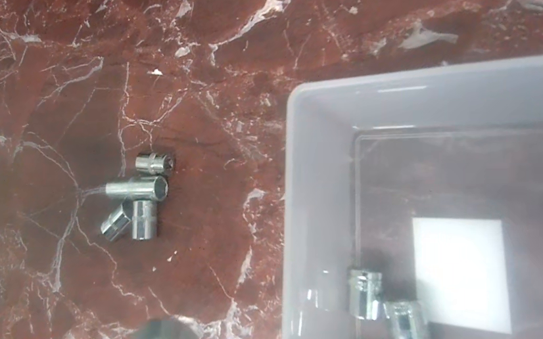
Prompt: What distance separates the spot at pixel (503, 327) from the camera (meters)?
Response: 0.233 m

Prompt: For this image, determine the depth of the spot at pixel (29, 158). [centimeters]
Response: 38.6 cm

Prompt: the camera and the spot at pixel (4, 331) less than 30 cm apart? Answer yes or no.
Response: no

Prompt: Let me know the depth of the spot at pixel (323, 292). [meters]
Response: 0.225 m

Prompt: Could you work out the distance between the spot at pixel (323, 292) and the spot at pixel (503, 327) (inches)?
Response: 3.0 in

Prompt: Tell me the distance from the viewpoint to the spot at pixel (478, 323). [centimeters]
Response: 23.6 cm

